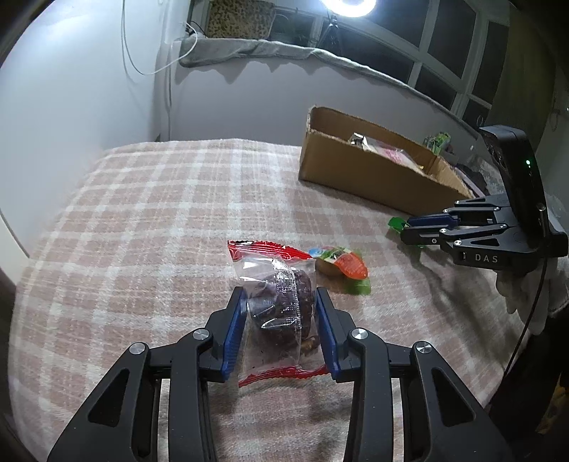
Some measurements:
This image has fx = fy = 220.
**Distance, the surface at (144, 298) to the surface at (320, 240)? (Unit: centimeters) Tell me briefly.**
The distance separating the surface at (144, 298) and the surface at (320, 240) is roughly 15.1 cm.

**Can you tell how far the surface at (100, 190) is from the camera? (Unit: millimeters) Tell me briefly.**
The estimated depth of the surface at (100, 190) from the camera is 186 mm.

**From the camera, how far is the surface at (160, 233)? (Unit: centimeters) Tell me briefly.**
From the lens, the surface at (160, 233) is about 16.4 cm away.

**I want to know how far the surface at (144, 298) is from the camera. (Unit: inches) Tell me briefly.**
From the lens, the surface at (144, 298) is about 4.8 in away.

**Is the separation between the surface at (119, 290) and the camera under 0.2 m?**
yes

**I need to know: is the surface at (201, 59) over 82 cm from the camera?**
no

